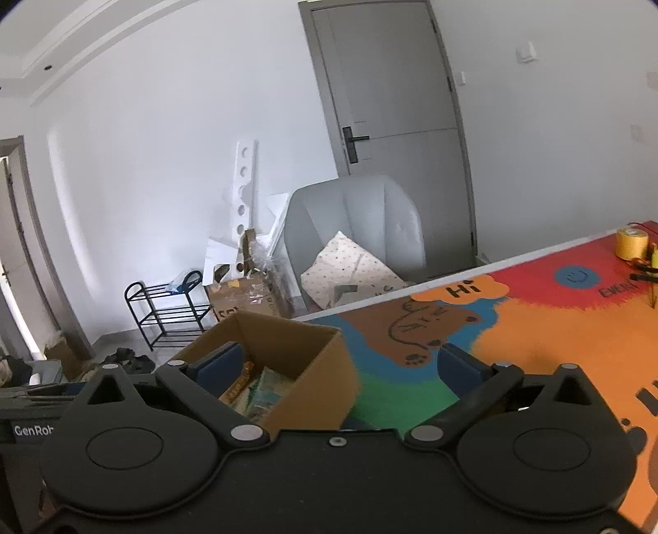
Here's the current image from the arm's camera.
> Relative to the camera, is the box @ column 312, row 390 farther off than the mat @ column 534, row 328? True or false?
false
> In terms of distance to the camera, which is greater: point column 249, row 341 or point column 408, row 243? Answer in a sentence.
That's point column 408, row 243.
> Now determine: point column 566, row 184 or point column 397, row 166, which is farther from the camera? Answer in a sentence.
The more distant is point column 397, row 166.
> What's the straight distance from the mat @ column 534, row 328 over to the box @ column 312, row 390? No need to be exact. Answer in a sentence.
My estimate is 12 inches.
